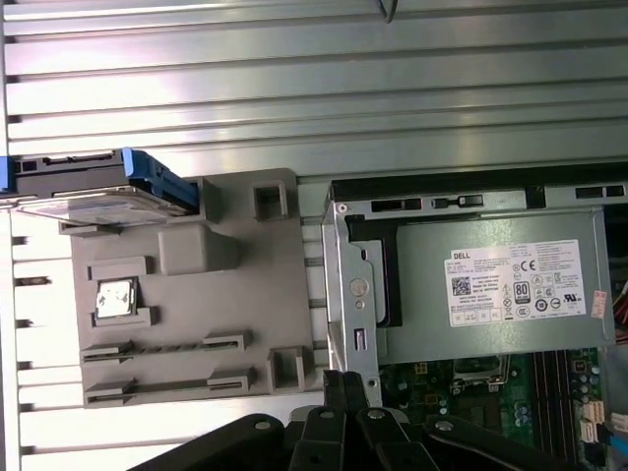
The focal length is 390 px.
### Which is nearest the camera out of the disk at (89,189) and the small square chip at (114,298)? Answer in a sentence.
It looks like the disk is nearer.

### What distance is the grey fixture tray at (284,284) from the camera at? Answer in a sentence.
It's 36.8 centimetres away.

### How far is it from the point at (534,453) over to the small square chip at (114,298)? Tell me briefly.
Straight line: 35.3 centimetres.

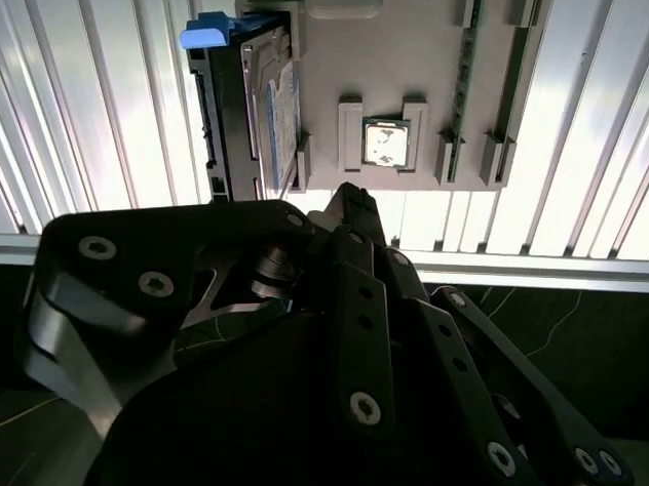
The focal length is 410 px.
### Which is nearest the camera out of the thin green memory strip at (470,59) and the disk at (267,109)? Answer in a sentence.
It looks like the disk is nearer.

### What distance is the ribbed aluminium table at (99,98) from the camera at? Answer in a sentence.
It's 32.0 centimetres away.

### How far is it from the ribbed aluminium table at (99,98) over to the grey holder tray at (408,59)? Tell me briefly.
Straight line: 24.2 centimetres.

